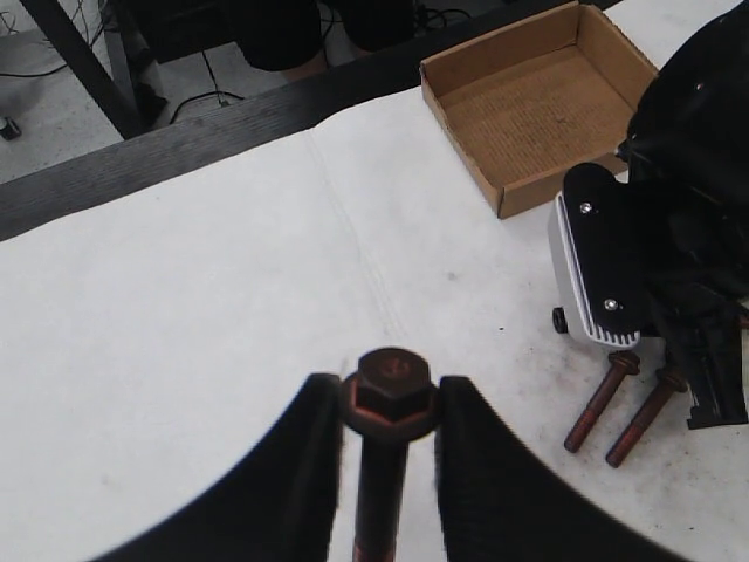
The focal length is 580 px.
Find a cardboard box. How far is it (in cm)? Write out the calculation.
Pixel: (533, 111)
Opposite edges: (452, 144), (649, 62)
Size in the image = √((649 - 452)² + (144 - 62)²) = 213 px
Actual size ≈ 16.8 cm
Depth = focal length × actual size / size in the image = 580 × 16.8 / 213 = 45.7 cm
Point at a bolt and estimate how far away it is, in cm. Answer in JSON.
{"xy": [393, 376], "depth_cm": 10.5}
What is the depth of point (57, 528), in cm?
36.8
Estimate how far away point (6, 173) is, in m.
1.531
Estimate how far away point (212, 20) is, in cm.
161.5
